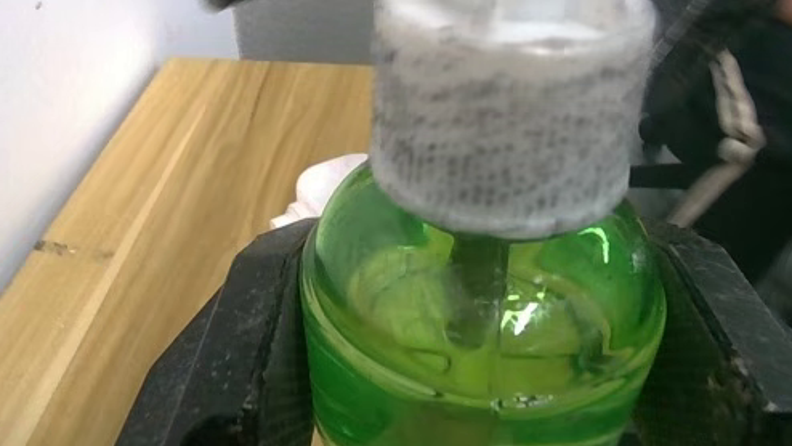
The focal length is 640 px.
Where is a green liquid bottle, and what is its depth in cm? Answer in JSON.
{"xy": [480, 364], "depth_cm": 6.3}
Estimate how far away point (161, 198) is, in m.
0.37
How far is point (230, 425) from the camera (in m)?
0.06
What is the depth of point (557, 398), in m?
0.06
